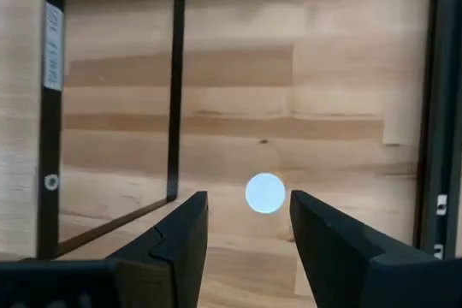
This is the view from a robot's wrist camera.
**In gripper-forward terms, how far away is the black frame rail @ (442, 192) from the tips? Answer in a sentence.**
Along the gripper's pointing direction, the black frame rail @ (442, 192) lies ahead of the fingertips by 3.2 inches.

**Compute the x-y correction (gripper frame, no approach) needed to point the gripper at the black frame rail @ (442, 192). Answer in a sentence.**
The in-plane displacement from the gripper axis to the black frame rail @ (442, 192) amounts to 5.8 inches to the right and 1.6 inches down.

